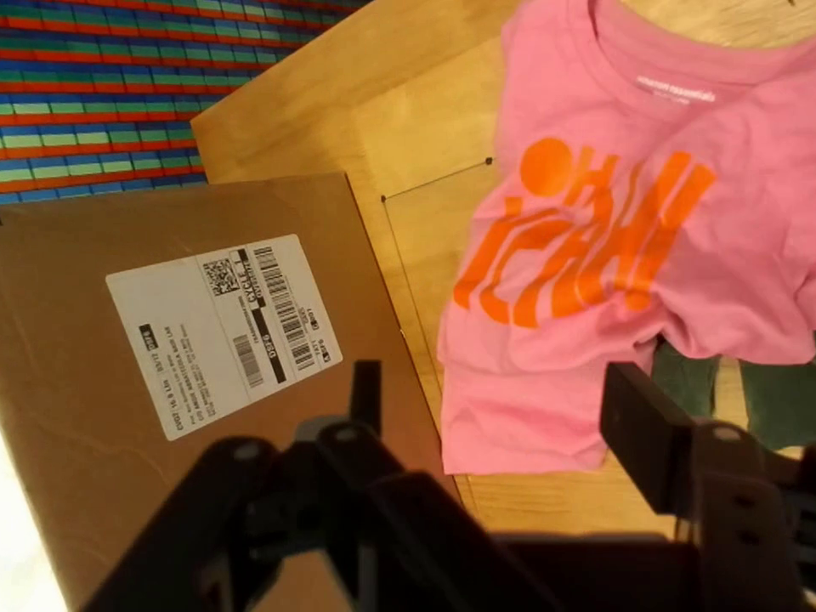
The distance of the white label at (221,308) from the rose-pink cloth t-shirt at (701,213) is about 0.281 m.
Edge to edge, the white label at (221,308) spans 0.100 m.
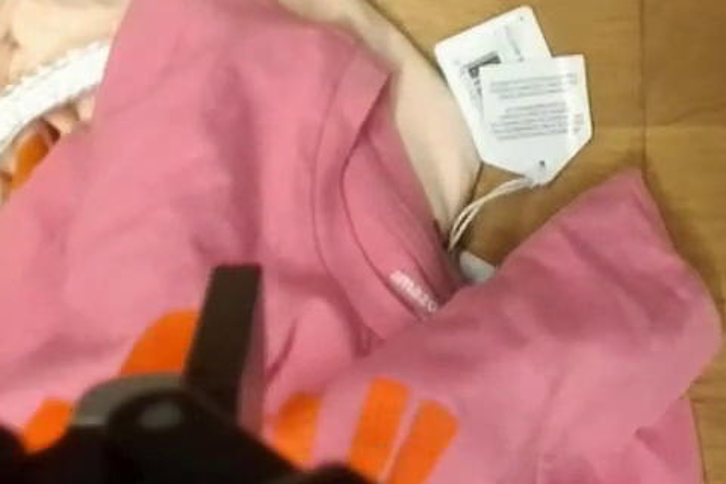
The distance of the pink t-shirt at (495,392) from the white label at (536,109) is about 0.098 m.
